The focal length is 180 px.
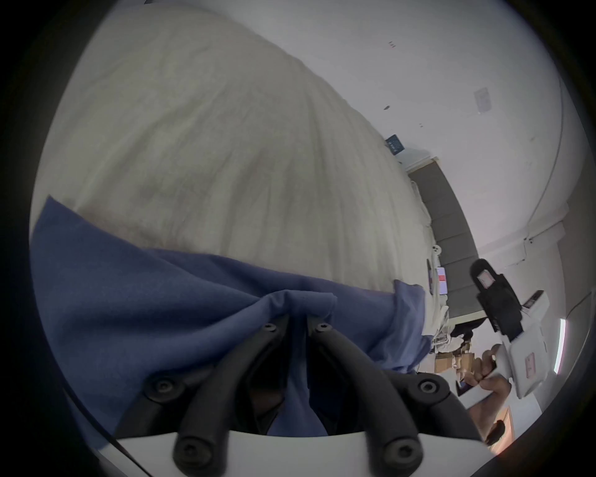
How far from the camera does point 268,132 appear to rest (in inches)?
6.49

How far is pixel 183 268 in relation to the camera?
0.081m

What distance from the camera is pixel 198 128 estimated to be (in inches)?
4.28

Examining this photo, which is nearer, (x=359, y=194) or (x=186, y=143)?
(x=186, y=143)

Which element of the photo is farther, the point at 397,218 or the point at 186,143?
the point at 397,218

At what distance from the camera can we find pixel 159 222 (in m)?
0.079

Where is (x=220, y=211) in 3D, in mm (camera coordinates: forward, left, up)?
(108, 51, 18)

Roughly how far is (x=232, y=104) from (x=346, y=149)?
0.239m

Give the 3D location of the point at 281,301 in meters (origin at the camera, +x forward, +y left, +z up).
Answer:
(0.103, 0.011, -0.038)

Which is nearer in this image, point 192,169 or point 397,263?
point 192,169

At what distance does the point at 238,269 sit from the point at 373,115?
4.097ft

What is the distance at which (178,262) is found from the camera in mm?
80

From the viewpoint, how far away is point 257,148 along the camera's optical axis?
0.483ft

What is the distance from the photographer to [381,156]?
0.597 m

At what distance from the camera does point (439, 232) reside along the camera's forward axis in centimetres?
89.9

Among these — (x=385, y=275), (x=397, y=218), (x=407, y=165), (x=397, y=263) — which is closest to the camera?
(x=385, y=275)

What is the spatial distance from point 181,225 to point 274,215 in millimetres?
71

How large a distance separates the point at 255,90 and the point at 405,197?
699mm

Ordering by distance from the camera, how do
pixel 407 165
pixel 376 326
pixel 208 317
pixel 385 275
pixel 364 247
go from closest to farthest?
pixel 208 317
pixel 376 326
pixel 364 247
pixel 385 275
pixel 407 165

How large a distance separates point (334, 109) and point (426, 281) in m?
0.679

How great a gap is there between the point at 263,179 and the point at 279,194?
0.064ft

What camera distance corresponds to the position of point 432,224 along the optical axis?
0.948 metres

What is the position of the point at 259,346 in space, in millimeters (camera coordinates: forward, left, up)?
(69, 17, -48)
